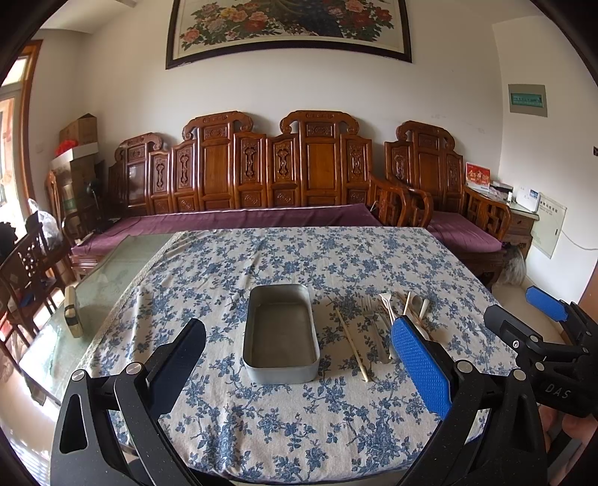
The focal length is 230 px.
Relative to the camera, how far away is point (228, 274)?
2.033 ft

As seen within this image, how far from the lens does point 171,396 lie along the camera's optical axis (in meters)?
0.07

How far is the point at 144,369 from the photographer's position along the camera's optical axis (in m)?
0.07

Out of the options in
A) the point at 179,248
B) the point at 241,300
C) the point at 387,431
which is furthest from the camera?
the point at 179,248

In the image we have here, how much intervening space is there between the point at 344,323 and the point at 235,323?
0.23 metres

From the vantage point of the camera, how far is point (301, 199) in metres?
1.48

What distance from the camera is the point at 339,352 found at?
0.39 metres

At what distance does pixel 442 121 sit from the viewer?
1294 mm

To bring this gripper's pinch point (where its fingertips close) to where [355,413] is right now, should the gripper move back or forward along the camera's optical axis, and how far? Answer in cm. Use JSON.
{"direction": "forward", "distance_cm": 15.4}

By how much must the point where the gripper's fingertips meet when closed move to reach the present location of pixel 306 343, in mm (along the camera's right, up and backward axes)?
(15, -134, -285)

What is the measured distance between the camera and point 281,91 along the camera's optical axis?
126.0cm

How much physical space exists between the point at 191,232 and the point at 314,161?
92.3 centimetres

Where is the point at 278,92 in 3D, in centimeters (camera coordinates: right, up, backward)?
(-13.5, 108.7, -126.6)

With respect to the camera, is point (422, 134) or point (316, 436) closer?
point (316, 436)

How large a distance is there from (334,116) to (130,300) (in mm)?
1484

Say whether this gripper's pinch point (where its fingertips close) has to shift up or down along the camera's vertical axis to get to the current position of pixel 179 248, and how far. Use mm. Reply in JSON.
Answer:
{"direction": "up", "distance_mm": 56}

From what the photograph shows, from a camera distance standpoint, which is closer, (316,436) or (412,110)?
(316,436)

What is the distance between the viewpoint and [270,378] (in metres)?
0.32

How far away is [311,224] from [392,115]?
1.03 meters

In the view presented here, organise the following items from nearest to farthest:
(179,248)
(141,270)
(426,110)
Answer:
(141,270) → (179,248) → (426,110)

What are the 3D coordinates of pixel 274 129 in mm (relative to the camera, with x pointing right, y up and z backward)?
(-163, 847, -1385)

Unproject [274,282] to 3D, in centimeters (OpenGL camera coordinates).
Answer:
(-6.1, -7.2, -58.3)

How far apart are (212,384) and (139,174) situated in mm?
1756

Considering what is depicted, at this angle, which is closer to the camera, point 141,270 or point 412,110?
point 141,270

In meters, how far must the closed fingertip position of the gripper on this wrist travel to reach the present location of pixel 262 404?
0.27

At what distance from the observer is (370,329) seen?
1.444 ft

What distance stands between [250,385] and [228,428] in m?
0.09
